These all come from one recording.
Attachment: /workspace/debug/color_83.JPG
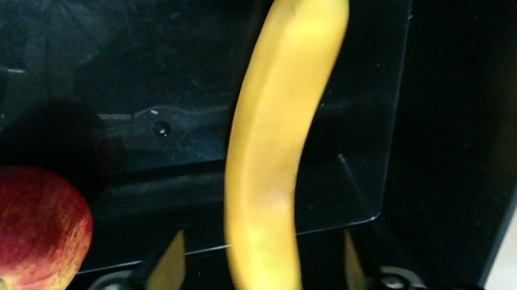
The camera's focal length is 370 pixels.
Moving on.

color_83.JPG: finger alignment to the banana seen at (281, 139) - right: 0.7 centimeters, up: 4.3 centimeters
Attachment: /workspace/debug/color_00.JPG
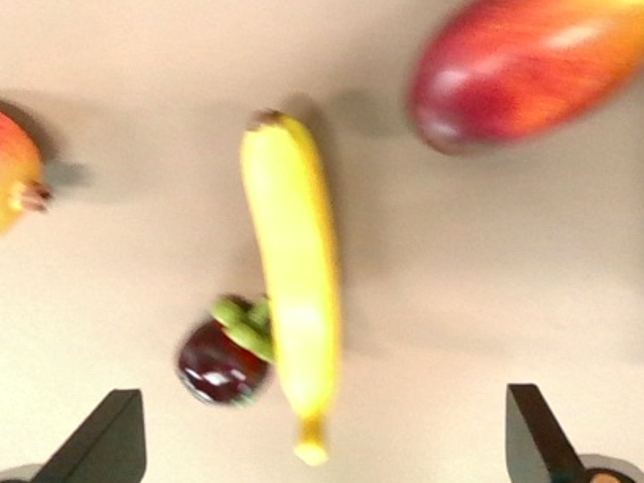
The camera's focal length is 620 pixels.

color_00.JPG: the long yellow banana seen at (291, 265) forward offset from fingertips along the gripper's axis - 17.3 centimeters
